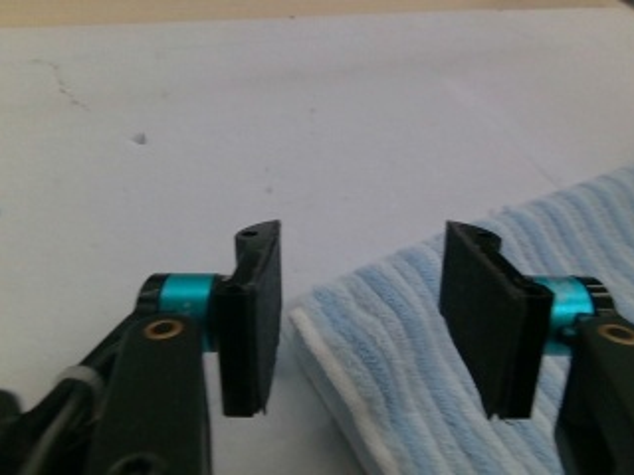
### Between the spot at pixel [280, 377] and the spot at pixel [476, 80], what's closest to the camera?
The spot at pixel [280, 377].

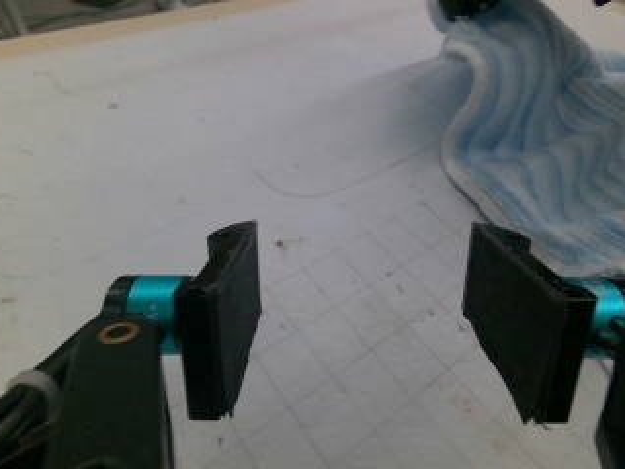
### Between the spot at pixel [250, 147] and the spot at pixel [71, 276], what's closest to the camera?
The spot at pixel [71, 276].

